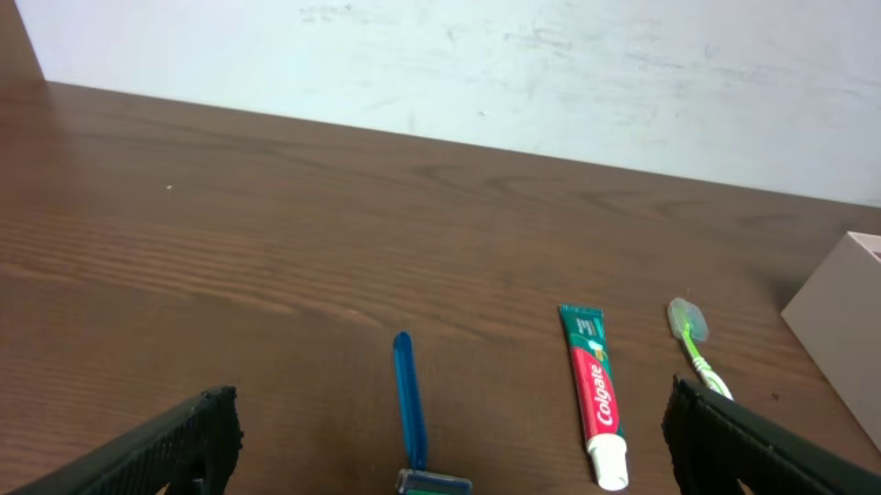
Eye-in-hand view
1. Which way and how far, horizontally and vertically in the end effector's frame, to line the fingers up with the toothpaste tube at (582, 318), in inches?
Right by 4.2in, then down by 4.9in
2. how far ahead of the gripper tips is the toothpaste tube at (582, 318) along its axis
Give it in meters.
Approx. 0.212m
